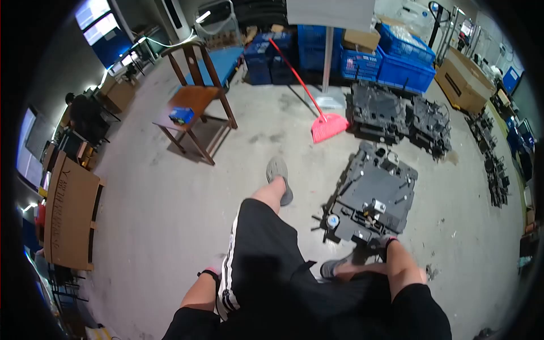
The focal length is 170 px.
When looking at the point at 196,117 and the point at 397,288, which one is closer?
the point at 397,288

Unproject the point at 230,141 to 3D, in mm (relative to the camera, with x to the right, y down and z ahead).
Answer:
(-379, -295, 1209)

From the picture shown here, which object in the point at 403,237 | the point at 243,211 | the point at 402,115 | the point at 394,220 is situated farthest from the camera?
the point at 402,115

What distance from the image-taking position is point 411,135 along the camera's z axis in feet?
3.417

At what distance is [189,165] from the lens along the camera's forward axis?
1.162 m

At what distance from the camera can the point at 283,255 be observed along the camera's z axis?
460mm

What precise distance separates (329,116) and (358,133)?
0.240 meters

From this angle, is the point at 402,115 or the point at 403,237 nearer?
the point at 403,237

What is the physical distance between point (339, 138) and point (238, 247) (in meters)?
0.962

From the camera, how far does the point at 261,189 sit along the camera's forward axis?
72.1 cm

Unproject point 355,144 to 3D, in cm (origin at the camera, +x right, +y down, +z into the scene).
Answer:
(50.0, -25.7, 110.5)

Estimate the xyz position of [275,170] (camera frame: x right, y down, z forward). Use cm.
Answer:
(-4.2, -6.4, 98.5)

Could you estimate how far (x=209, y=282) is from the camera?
1.532ft

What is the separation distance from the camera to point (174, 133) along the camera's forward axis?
1.322m

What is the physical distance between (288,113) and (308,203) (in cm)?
69.8

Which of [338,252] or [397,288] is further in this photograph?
[338,252]

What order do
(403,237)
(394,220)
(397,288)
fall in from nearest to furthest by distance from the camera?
(397,288)
(394,220)
(403,237)

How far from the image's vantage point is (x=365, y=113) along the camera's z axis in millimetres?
984

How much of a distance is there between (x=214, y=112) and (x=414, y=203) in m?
1.517

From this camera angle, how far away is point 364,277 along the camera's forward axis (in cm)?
48.7

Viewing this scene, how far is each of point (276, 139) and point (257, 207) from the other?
739mm

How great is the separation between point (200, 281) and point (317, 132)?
3.475 feet

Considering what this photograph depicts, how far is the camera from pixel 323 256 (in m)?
0.885
